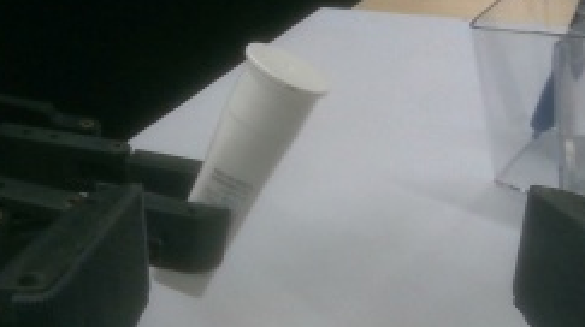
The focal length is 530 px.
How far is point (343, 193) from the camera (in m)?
0.348
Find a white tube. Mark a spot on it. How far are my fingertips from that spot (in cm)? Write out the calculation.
Where the fingertips would meet: at (324, 208), depth ≈ 11.2 cm
White tube: at (278, 90), depth ≈ 15.6 cm
Ahead = object depth − fingertip depth = 15.6 − 11.2 = 4.4 cm
Right of the fingertips ≈ -1.0 cm
Down from the fingertips ≈ -3.3 cm
Total distance = √(ahead² + right² + down²) = √(4.4² + (-1.0)² + (-3.3)²) = 5.6 cm
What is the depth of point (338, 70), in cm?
48.6
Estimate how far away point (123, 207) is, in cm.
8.5
